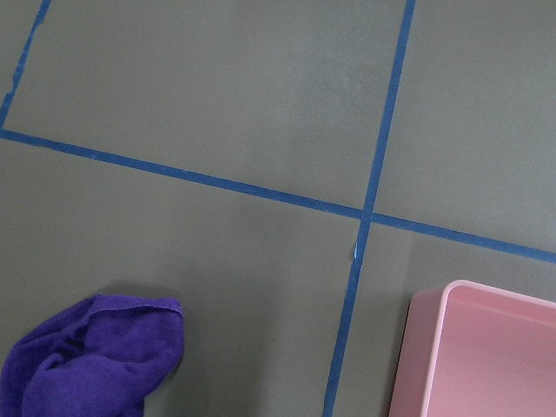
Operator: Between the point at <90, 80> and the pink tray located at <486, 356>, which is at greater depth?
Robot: The point at <90, 80>.
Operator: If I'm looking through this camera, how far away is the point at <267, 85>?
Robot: 44 cm.
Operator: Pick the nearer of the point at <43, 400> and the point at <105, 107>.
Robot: The point at <43, 400>.
